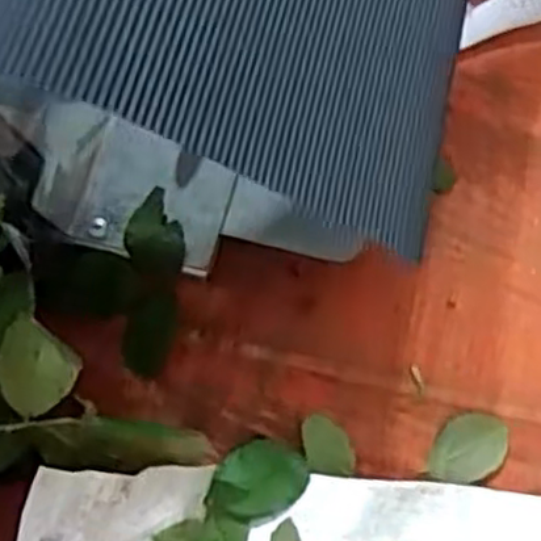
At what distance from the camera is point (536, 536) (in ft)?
1.383

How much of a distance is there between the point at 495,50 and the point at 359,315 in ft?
0.574

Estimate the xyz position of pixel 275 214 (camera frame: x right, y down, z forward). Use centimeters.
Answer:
(0.3, -3.0, 45.6)

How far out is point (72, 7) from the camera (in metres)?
0.463

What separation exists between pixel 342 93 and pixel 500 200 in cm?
10.6

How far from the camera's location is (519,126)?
477 millimetres

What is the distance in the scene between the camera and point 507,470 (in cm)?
43.8

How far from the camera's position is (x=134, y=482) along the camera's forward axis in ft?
1.325

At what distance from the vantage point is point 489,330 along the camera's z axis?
0.456m

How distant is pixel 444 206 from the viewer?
47.1 cm

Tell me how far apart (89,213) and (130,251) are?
0.032 meters

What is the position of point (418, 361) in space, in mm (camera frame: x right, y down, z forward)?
(77, 46, 457)

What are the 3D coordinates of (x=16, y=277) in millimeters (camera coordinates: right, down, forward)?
(-117, 2, 412)

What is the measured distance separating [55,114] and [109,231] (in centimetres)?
7.6

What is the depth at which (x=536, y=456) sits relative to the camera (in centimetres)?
44.0

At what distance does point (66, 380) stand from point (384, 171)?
0.669 feet

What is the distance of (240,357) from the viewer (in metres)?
0.460

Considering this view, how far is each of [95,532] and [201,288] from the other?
13.5 centimetres
